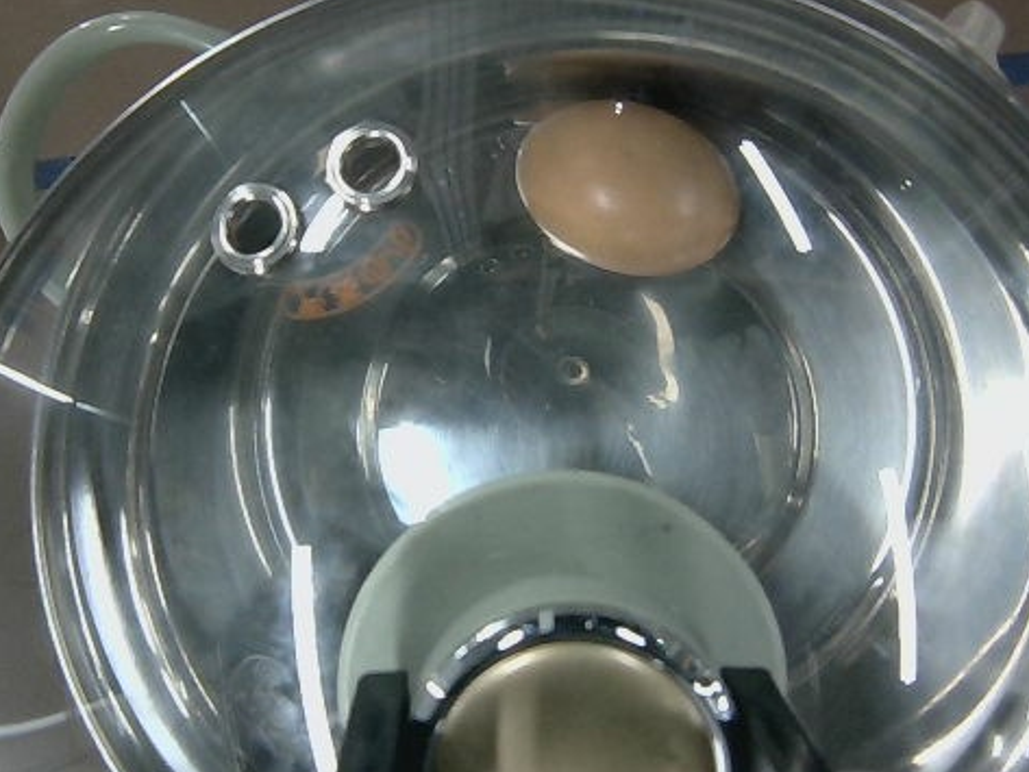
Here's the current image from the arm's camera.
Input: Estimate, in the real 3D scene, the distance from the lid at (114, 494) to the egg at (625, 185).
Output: About 5.4 in.
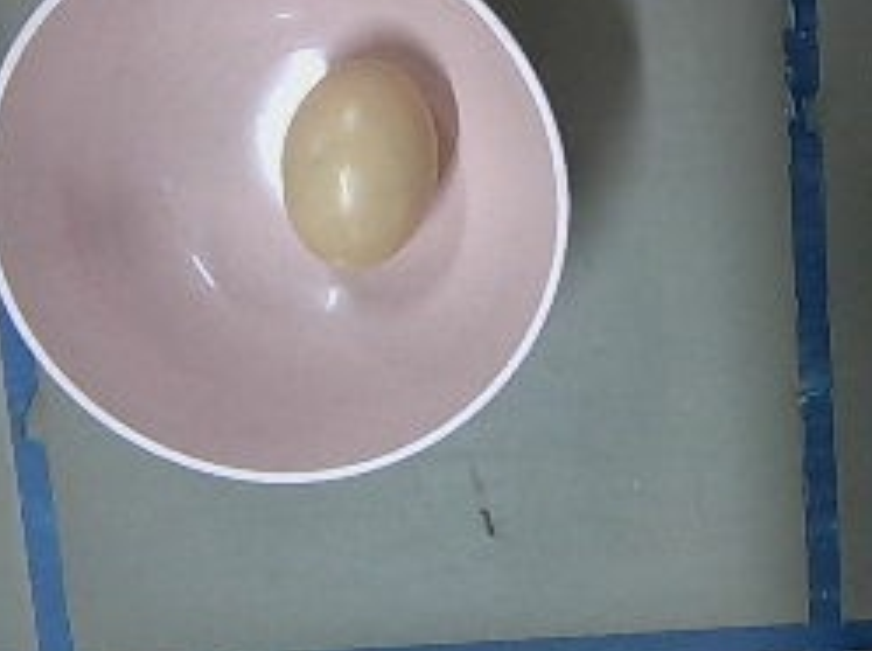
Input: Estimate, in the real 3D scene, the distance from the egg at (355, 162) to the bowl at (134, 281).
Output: About 2.9 in.
